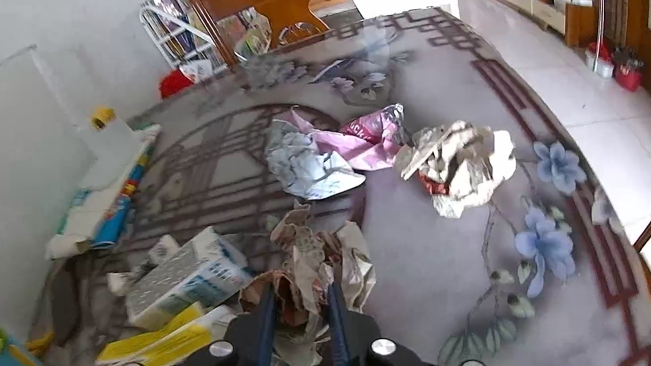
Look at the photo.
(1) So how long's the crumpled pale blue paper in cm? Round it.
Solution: 8 centimeters
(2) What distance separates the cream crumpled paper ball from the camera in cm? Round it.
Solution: 18 centimeters
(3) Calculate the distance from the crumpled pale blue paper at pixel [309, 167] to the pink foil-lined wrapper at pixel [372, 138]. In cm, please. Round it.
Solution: 6 centimeters
